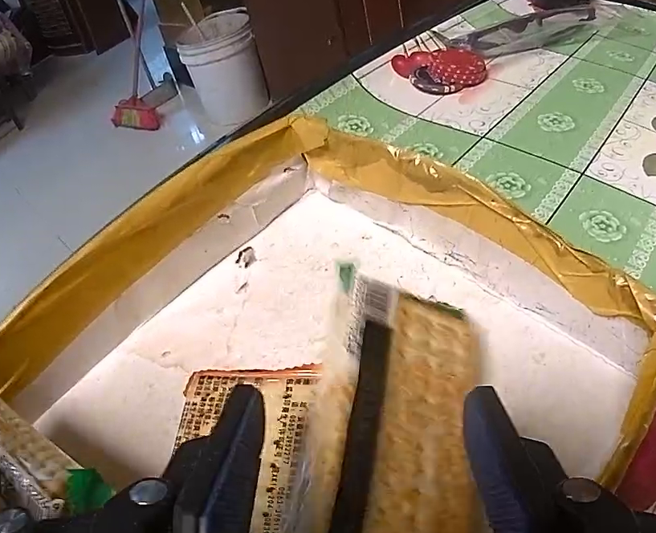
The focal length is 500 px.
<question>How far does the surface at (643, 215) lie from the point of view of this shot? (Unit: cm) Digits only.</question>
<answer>19.8</answer>
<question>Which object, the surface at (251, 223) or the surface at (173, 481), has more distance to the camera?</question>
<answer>surface at (251, 223)</answer>
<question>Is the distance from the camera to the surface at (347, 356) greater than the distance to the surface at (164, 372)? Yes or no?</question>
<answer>No</answer>
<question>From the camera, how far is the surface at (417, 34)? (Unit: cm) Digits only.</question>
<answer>35.2</answer>
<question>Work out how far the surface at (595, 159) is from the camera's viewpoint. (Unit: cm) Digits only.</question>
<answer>22.9</answer>
